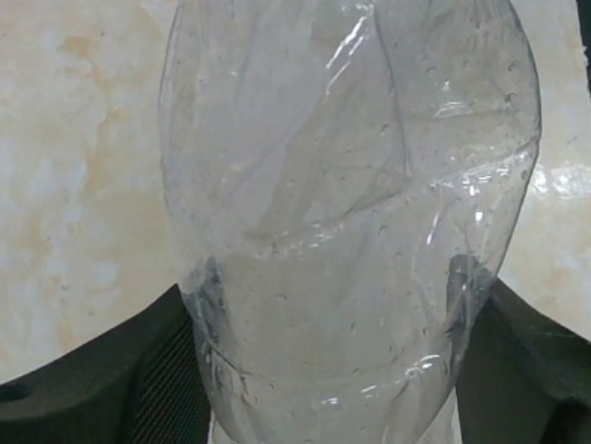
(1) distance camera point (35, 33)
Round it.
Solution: Around 38 centimetres
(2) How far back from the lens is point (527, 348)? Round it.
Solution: Around 9 centimetres
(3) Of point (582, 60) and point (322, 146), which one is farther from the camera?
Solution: Point (582, 60)
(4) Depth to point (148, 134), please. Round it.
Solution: Around 35 centimetres
